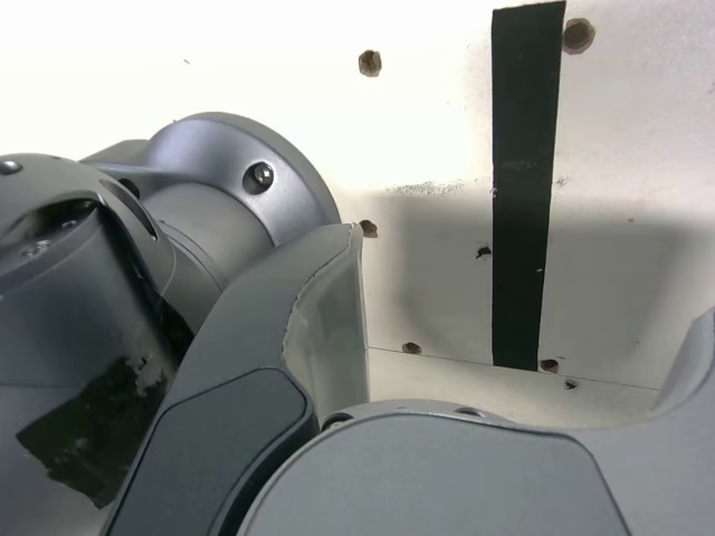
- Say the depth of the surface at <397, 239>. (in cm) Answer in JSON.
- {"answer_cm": 18.7}
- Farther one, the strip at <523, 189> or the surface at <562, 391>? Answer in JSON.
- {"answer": "surface at <562, 391>"}
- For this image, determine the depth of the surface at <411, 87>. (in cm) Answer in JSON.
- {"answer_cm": 15.0}
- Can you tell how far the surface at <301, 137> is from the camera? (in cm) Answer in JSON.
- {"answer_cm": 17.6}
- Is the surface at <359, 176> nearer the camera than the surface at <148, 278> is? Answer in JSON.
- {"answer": false}
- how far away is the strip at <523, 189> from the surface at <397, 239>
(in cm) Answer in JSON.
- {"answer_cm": 5.5}
